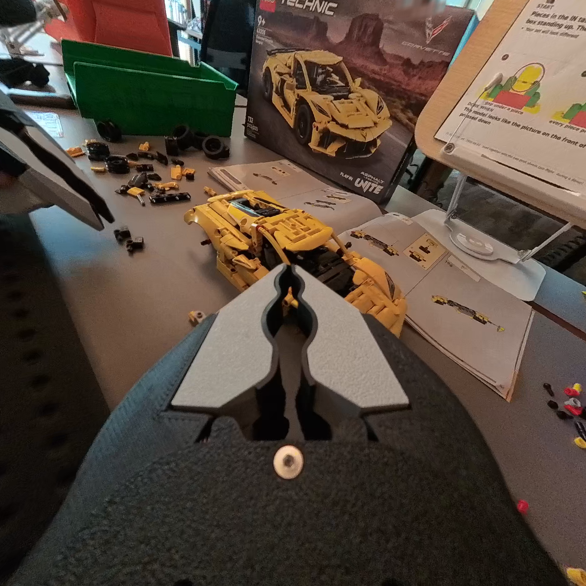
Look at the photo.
How far is the point at x=413, y=59 away from the point at x=468, y=296 (millimetres)? Answer: 360mm
How far away from the viewer does the point at x=569, y=143 sit (millimetres)? Answer: 277mm
Depth to the point at x=81, y=445, please. Measure in millimetres. Answer: 141mm
What is the distance between the camera and the point at x=34, y=320 (millimetres)? Answer: 183mm
Which of these two is further from the camera: the point at x=52, y=143, the point at x=413, y=59? Answer: the point at x=413, y=59
I want to know how far the point at x=52, y=143 is from the point at x=34, y=320. Measure in millimetres. Answer: 192mm
Could you figure out which of the point at x=468, y=296 and the point at x=310, y=190 is farther away? Answer: the point at x=310, y=190
